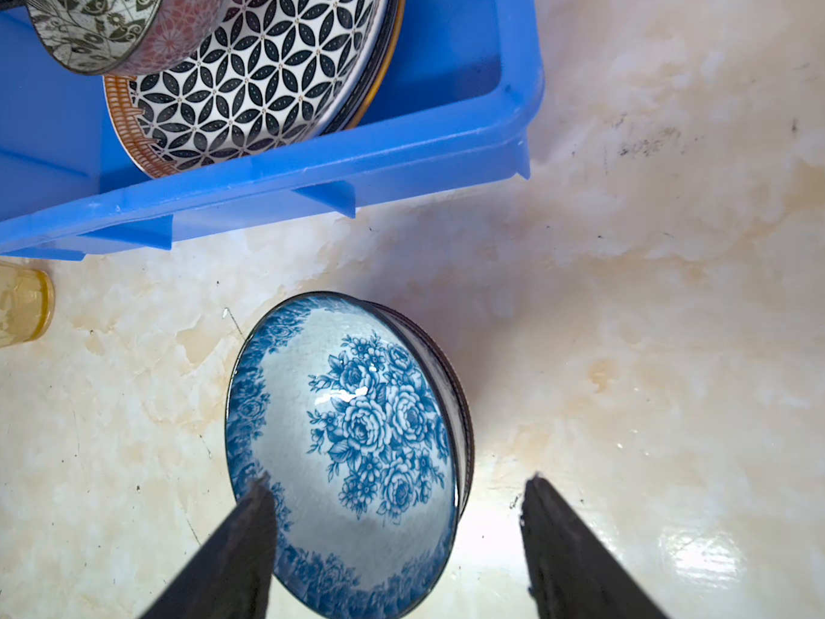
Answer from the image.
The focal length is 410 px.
Query: which direction should the robot hand go, and how much, to face the leaf-patterned bowl at pixel column 134, row 12 straight on
I need it in millimetres. A rough figure will do.
Result: left 138 mm and up 105 mm
Query: does the gripper need to shift right to line up with the blue plastic bin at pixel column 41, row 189
Result: no
Query: Sideways move to line up with the blue floral bowl at pixel column 347, row 415, please. I need it in millimetres. A rough figure will do.
Result: left 23 mm
Query: remaining end effector advance to the blue floral bowl at pixel column 347, row 415, in millimetres? A rough figure will do.
Result: approx. 93 mm
Query: How far forward of the tool tip is the blue plastic bin, along the tool axis, in millimetres? A rough figure will do.
Result: approx. 234 mm
